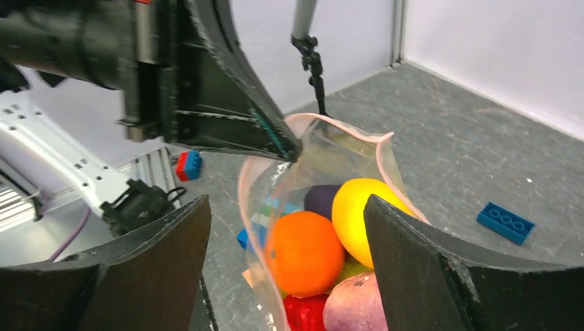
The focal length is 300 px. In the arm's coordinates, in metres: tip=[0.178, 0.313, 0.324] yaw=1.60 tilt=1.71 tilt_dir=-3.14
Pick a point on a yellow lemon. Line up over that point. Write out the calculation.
Yellow lemon: at (355, 191)
Spot straight below the gripper: (319, 314)
Error right in the image: about 0.043 m
Error up in the image: about 0.066 m
Image right, in the arm's axes = (cos(yaw), sin(yaw)) = (cos(1.60), sin(1.60)) = (-0.029, 1.000)
Image up, in the arm's axes = (-sin(yaw), cos(yaw)) = (-1.000, -0.029)
Move = error right * image right + error up * image up = 0.043 * (-0.029, 1.000) + 0.066 * (-1.000, -0.029) = (-0.067, 0.041) m
New position = tip + move = (0.178, 0.313) + (-0.067, 0.041) = (0.111, 0.354) m
Distance to move = sqrt((-0.067)^2 + 0.041^2) = 0.079 m
Lined up to begin with (within 0.02 m)? 0.079 >= 0.02, so no
